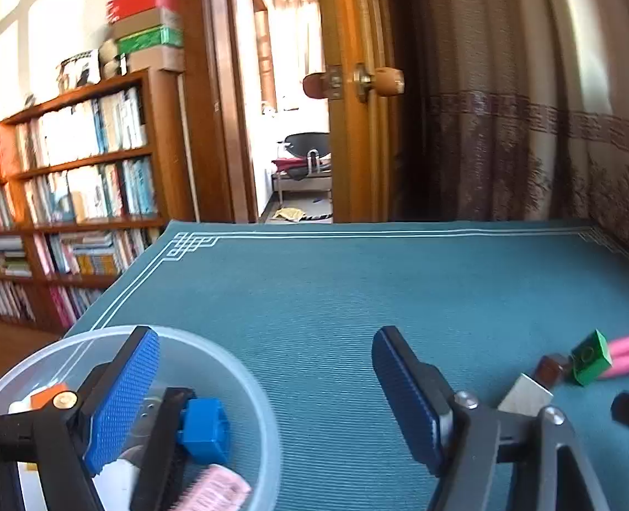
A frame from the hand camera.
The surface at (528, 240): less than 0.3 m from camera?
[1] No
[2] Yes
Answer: [1] No
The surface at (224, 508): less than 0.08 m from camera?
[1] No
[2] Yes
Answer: [1] No
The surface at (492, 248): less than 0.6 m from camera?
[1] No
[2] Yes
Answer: [2] Yes
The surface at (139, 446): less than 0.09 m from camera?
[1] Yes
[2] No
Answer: [2] No
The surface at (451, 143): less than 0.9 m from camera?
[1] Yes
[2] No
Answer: [1] Yes
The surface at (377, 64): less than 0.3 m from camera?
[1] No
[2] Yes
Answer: [1] No
